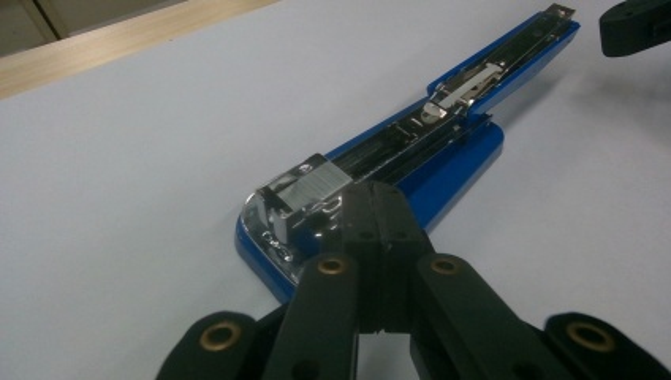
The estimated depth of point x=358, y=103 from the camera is 7.8 inches.
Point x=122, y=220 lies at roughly 5.7 inches from the camera.
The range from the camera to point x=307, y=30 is 9.9 inches.
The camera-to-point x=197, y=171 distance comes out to 6.4 inches.
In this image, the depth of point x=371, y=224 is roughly 3.3 inches.
